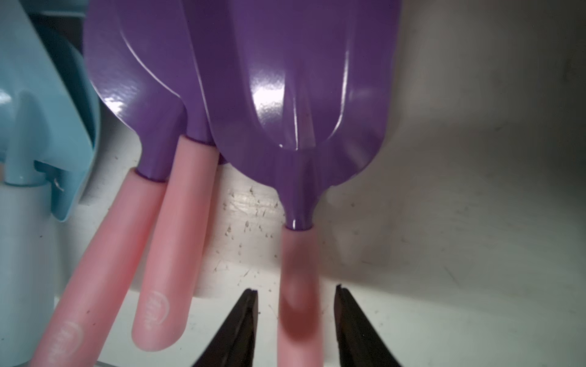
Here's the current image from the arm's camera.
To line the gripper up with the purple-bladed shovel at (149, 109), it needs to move 6.3cm to the left.
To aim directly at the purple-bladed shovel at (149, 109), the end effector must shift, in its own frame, up.
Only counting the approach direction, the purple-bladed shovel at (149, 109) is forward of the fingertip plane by 2.8cm.
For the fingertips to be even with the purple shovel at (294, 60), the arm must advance 2.4cm.
